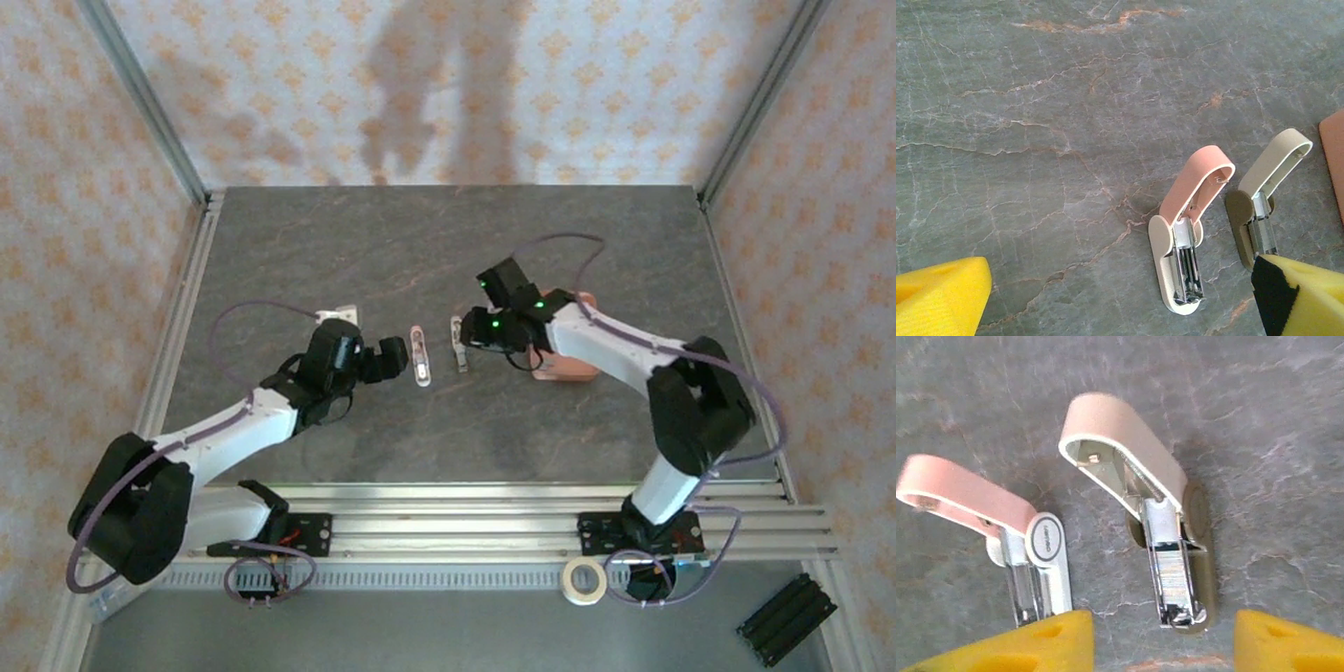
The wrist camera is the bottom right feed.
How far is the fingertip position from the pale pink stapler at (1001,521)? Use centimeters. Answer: 10.6 centimeters
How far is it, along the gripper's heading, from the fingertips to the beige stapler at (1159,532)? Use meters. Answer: 0.067 meters
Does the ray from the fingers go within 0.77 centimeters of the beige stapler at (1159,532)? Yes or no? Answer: no
